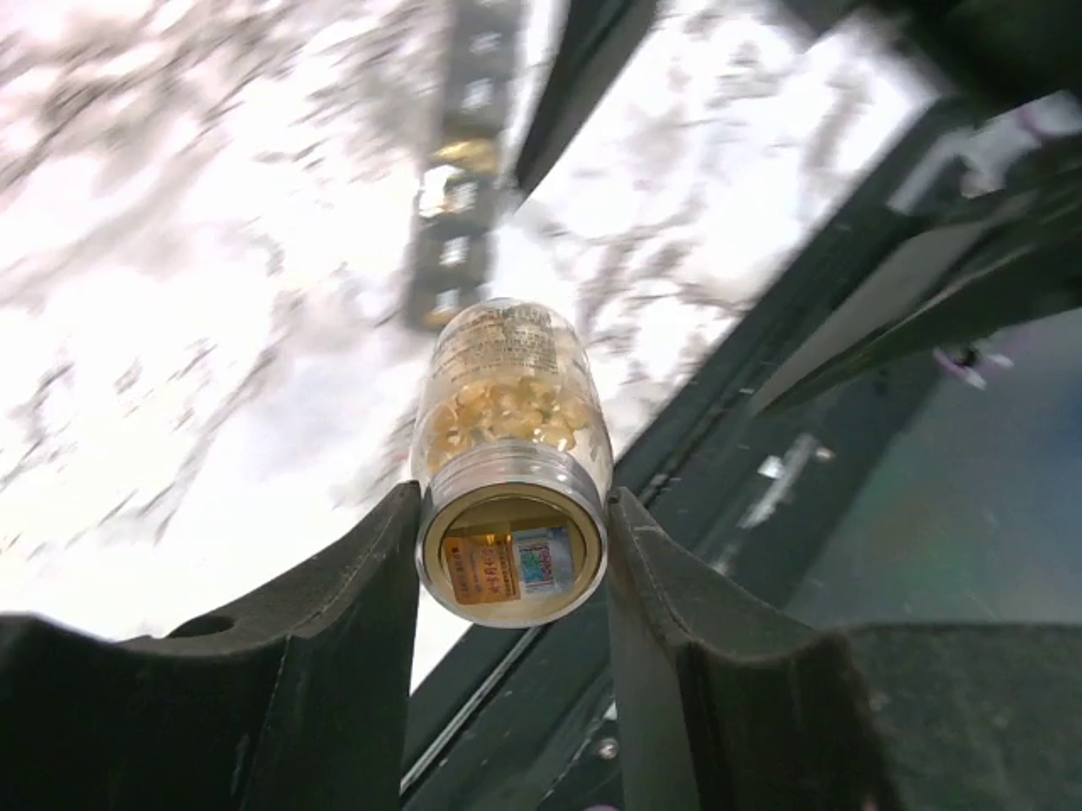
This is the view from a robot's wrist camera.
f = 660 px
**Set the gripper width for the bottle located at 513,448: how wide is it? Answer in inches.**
1.9

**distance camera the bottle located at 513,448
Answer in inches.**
5.3

